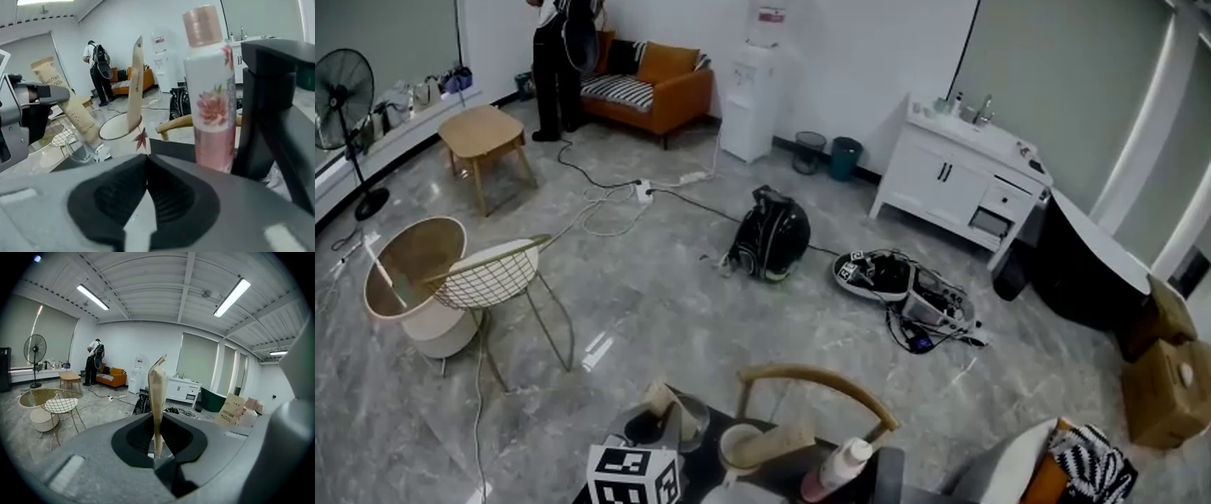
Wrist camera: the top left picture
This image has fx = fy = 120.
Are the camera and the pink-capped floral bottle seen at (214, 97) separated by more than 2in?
Yes
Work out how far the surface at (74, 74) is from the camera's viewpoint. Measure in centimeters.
About 333.4cm
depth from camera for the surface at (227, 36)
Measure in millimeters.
About 1779mm
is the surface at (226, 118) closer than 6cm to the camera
No
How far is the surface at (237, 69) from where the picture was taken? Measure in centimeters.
About 165.0cm
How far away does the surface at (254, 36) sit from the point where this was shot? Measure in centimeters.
About 158.5cm
